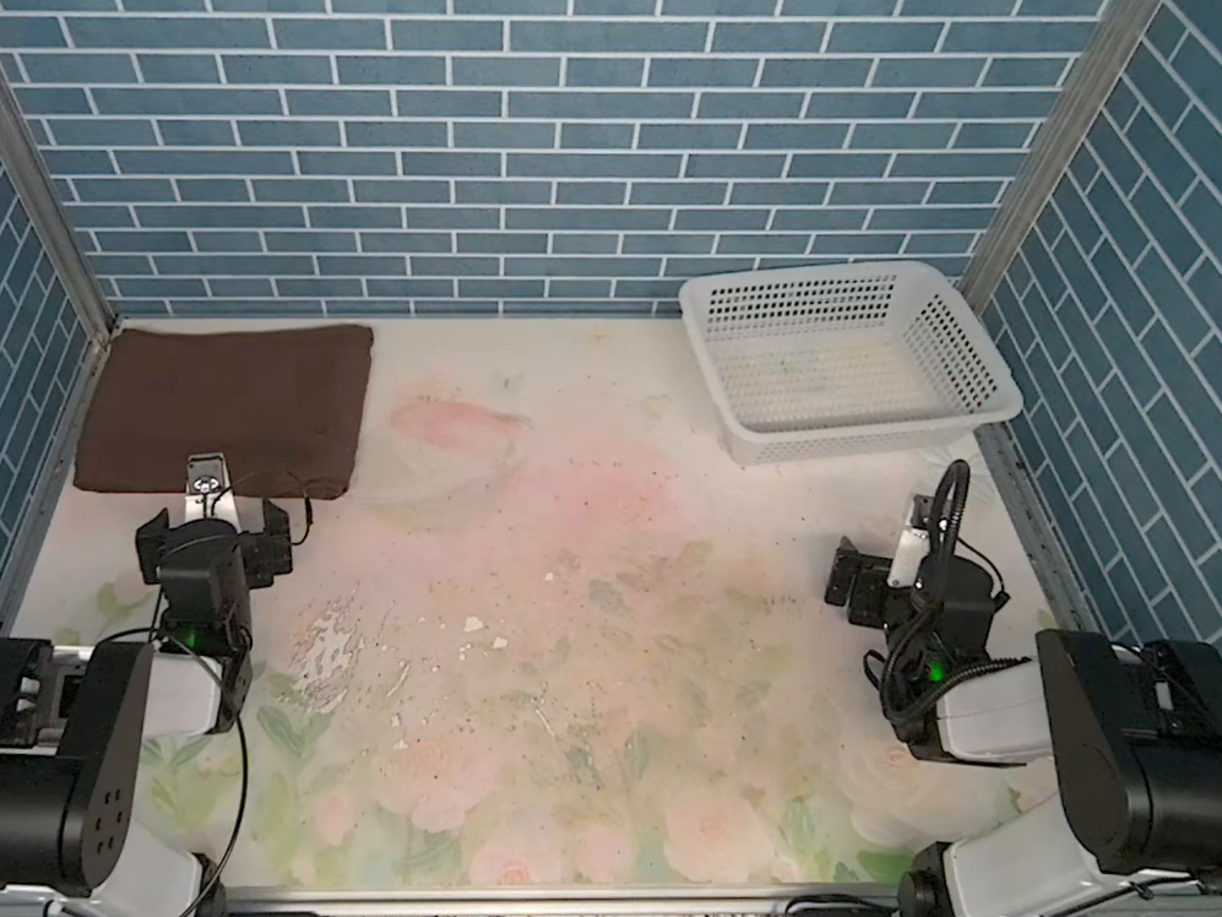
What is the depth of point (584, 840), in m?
0.82
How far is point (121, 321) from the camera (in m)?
1.25
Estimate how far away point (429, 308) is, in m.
1.27
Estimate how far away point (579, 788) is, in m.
0.85
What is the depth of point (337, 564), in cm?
101.1
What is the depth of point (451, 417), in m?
1.14
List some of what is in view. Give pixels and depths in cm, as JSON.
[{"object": "brown trousers", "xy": [286, 410], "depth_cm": 111.9}, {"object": "white plastic laundry basket", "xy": [796, 362], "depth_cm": 118.8}]
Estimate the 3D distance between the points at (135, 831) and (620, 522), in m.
0.61
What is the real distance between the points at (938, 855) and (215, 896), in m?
0.55
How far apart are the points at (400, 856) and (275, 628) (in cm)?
26.9
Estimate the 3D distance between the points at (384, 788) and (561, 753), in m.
0.17
